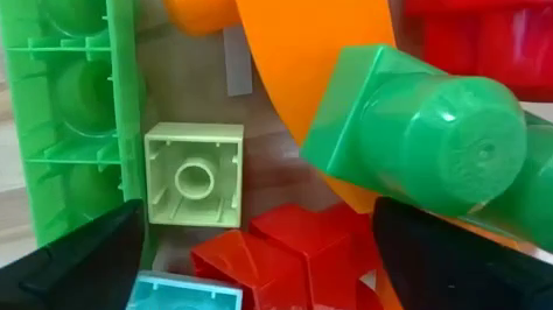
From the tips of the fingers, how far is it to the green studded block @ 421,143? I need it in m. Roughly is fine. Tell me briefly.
The green studded block @ 421,143 lies roughly 0.05 m from the fingertips.
